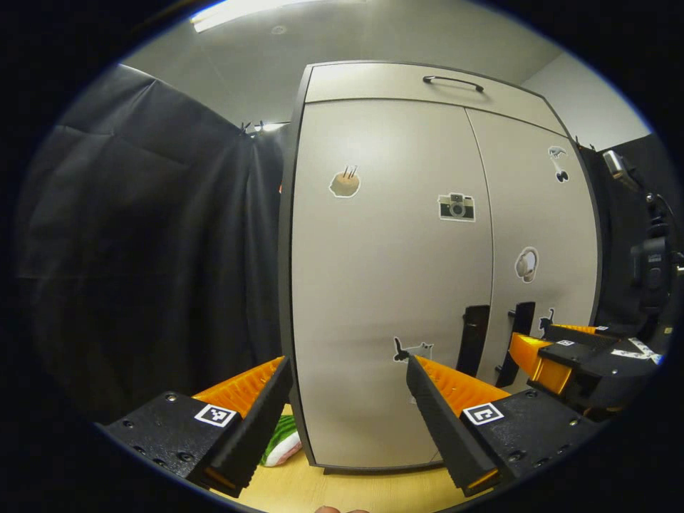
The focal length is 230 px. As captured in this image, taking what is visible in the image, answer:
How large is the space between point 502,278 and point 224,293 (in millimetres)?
757

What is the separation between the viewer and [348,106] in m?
0.26

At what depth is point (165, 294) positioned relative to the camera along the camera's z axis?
0.45 meters

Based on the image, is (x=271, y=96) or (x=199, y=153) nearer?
(x=199, y=153)

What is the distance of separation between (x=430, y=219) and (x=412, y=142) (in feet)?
0.39

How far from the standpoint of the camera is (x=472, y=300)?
23.9 centimetres

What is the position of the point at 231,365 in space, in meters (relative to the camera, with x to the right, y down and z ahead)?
(-0.393, 0.432, 0.654)

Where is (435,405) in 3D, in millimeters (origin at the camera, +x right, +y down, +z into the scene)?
(43, 79, 79)

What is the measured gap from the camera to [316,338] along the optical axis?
25.6 centimetres

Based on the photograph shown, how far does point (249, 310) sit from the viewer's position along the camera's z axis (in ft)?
2.59

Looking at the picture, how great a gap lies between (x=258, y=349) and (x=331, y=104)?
89.9cm

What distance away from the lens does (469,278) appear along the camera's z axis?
0.24 meters

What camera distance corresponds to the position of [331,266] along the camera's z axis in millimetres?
254

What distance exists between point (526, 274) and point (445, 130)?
24.8 centimetres

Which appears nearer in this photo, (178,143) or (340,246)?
(340,246)

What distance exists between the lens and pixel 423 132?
24.5cm

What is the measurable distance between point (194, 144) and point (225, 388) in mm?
765

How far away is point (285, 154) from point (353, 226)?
14.2 centimetres

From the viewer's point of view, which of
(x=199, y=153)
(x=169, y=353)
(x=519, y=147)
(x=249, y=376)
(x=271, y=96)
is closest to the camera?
(x=249, y=376)

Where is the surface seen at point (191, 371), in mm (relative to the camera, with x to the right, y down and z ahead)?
(-444, 376, 476)

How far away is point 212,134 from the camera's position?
1.955ft

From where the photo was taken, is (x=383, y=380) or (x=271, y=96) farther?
(x=271, y=96)

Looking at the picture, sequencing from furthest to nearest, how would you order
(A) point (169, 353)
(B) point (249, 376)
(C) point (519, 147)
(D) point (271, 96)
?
(D) point (271, 96), (A) point (169, 353), (C) point (519, 147), (B) point (249, 376)
